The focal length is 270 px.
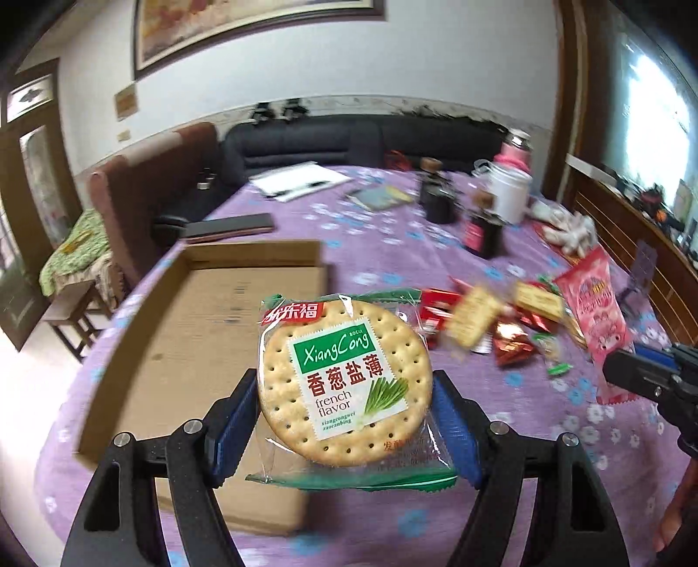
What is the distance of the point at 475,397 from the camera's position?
20.6cm

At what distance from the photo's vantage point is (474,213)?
0.342 metres

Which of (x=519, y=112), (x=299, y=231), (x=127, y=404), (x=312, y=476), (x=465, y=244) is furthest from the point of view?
(x=519, y=112)

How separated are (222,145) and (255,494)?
1768 millimetres

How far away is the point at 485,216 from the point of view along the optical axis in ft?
1.088

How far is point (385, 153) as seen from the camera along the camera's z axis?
1286 mm

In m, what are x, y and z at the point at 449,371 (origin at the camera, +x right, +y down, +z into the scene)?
(0.096, 0.066, 0.229)

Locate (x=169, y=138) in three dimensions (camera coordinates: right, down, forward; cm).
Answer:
(-97.8, -90.3, 104.4)

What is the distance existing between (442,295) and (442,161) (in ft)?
4.451

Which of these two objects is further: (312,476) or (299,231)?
(299,231)

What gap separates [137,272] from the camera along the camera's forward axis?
41.92 inches

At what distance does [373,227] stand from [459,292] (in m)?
0.188

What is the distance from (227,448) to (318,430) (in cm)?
3.7

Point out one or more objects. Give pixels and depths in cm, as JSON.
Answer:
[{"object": "dark sofa", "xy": [362, 140], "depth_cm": 126.2}, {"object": "round cracker pack", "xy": [345, 380], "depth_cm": 10.5}, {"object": "counter", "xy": [384, 249], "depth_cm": 37.2}, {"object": "brown chair", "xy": [148, 183], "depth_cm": 98.7}, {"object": "shallow cardboard box", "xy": [188, 345], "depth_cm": 24.5}]

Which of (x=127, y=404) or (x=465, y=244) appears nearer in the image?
(x=127, y=404)

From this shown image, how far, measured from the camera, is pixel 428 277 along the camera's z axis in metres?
0.325

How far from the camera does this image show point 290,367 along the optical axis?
108 mm

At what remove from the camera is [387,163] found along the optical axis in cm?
114.0
